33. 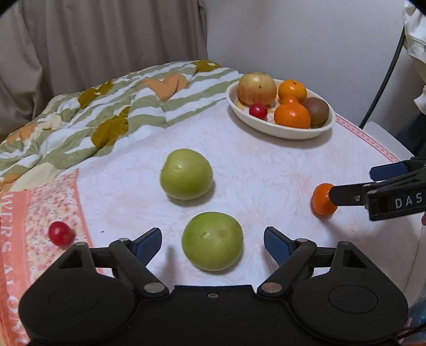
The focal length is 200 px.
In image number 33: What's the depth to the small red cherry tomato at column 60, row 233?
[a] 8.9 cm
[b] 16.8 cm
b
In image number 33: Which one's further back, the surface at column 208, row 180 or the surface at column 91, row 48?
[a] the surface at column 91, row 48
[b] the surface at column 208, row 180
a
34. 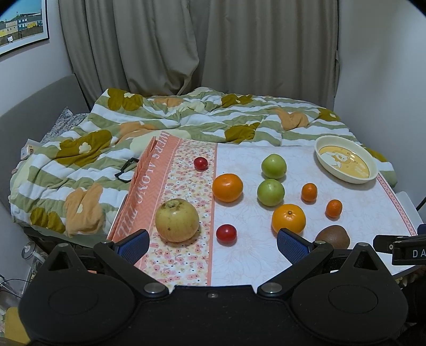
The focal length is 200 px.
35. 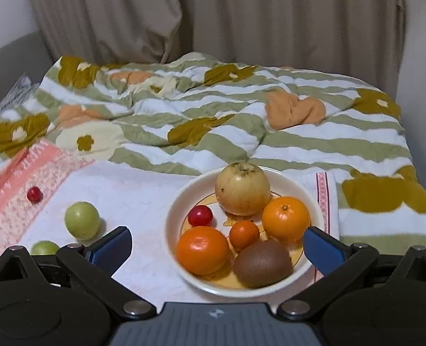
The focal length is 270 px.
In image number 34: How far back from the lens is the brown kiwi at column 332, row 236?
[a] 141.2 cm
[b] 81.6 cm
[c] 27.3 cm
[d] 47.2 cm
c
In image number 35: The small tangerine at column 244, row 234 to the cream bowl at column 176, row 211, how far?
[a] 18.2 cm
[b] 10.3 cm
b
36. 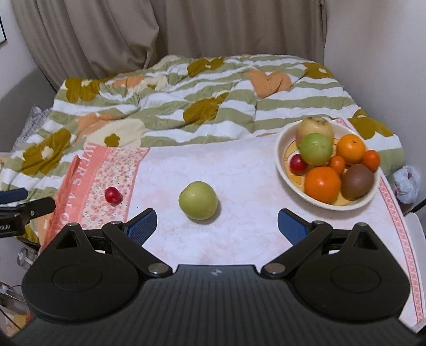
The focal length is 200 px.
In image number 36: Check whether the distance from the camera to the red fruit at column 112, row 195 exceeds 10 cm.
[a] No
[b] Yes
b
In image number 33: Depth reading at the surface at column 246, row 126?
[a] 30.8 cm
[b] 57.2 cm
a
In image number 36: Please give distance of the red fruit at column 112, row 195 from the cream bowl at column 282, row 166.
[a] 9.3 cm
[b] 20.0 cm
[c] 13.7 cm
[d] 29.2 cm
d
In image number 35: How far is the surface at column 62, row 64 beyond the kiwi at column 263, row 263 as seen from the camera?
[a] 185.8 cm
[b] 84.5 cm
b
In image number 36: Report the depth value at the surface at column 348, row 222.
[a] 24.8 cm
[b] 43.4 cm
a
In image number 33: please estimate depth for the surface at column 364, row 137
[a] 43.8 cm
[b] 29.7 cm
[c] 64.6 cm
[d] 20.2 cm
b
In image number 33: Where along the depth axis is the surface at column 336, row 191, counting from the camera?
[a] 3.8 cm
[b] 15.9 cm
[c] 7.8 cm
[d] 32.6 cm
b
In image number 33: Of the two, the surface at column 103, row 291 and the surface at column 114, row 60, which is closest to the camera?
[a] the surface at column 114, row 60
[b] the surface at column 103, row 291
b
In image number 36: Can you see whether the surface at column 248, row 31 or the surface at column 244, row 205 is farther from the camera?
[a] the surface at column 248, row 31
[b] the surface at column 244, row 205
a
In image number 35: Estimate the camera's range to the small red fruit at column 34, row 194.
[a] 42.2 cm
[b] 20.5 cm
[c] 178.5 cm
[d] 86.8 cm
a
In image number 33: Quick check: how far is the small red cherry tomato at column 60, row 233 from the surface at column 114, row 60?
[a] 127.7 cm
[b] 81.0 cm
a
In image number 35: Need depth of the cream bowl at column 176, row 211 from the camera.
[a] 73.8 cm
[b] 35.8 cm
b
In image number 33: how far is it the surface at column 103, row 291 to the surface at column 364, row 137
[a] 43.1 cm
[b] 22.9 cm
a
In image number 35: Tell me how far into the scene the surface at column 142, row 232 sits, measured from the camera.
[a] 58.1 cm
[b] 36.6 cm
b
